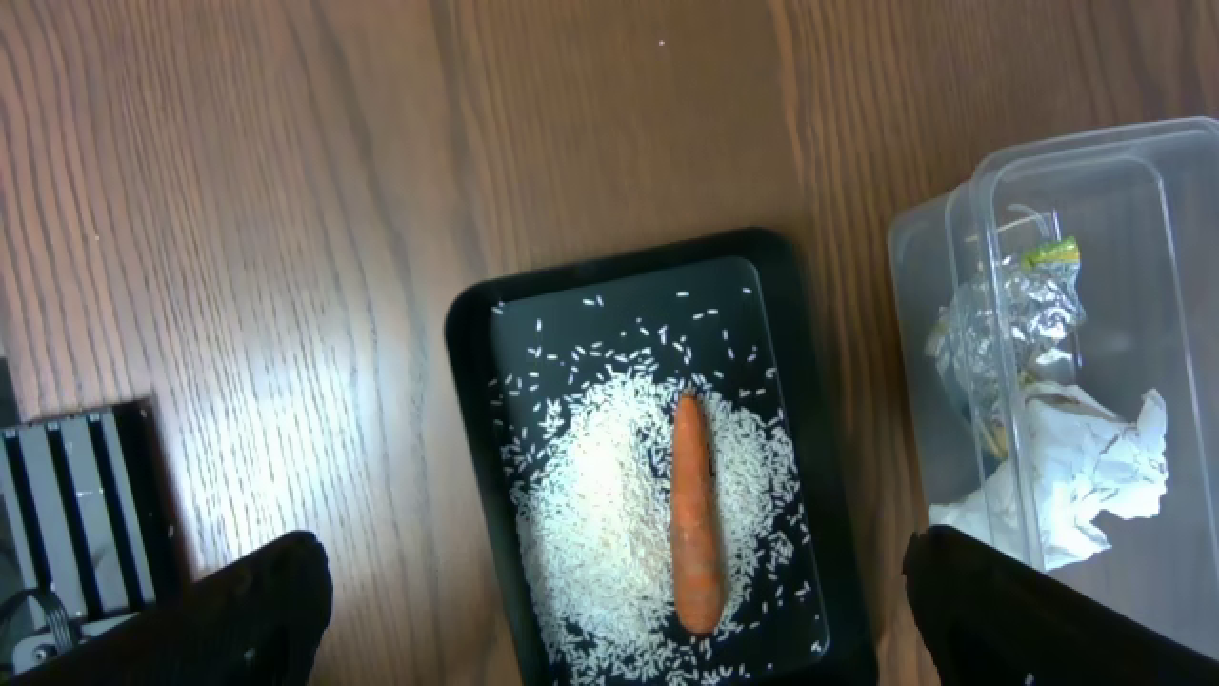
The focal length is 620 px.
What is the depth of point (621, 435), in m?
0.356
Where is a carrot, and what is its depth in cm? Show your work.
Position in the image: (692, 524)
Opposite edges: (685, 395), (701, 632)
Apparent span = √((701 - 685)² + (632 - 395)²) = 238 px
Real span ≈ 13.5 cm
Distance = focal length × real span / apparent span = 620 × 13.5 / 238 = 35.2 cm
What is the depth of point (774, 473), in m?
0.366
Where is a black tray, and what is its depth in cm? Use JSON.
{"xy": [734, 267], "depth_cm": 36.1}
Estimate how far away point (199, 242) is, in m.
0.338
